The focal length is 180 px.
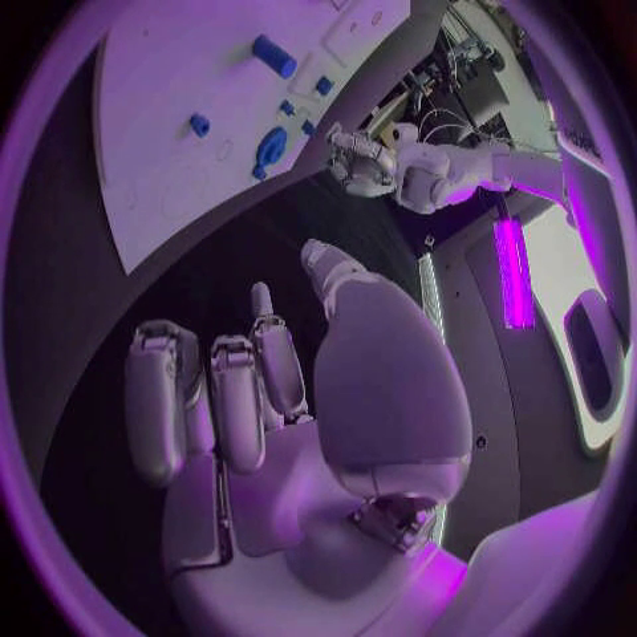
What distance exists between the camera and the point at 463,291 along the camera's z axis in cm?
154.0

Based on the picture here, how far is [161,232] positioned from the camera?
16.4 cm

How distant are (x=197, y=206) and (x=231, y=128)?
0.099 meters

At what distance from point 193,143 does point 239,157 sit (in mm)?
96

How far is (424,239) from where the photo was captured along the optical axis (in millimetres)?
2306

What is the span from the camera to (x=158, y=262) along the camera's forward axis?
204 mm

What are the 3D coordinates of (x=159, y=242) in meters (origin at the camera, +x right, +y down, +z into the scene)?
(-0.196, -0.078, 0.172)

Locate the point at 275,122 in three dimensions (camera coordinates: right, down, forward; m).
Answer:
(-0.056, -0.231, 0.202)

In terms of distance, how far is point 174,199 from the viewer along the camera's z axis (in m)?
0.151

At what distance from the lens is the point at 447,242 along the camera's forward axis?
2.119 metres

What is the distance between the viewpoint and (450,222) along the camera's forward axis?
2.021 metres

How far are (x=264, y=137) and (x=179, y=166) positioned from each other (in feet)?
0.465

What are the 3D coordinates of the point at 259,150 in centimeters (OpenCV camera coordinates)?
(-8.2, -20.6, 22.3)

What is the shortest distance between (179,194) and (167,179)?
0.033 metres

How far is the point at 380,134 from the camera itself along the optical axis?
4.558 ft

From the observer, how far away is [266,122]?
18.7 centimetres
